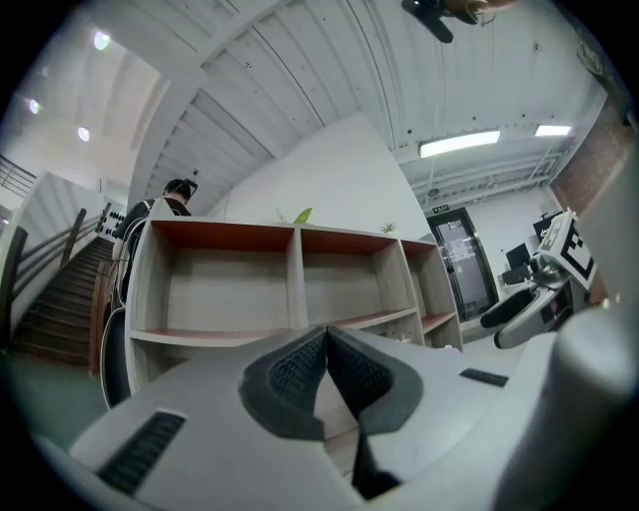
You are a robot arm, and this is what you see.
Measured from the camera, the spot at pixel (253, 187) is 63.0 in away.
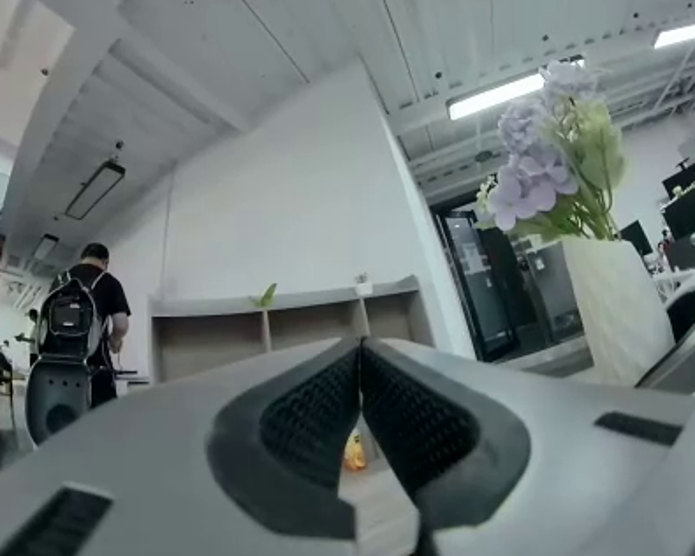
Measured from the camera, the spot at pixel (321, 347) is 4.3 in away.
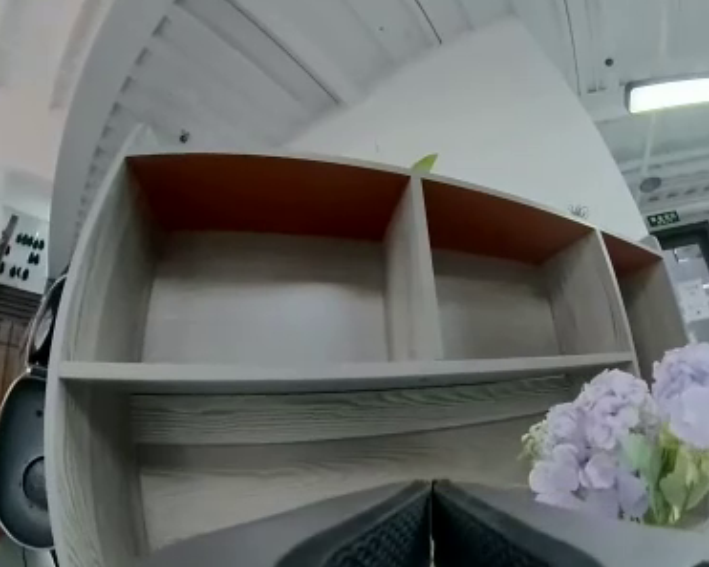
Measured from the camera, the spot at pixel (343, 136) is 62.0 in away.
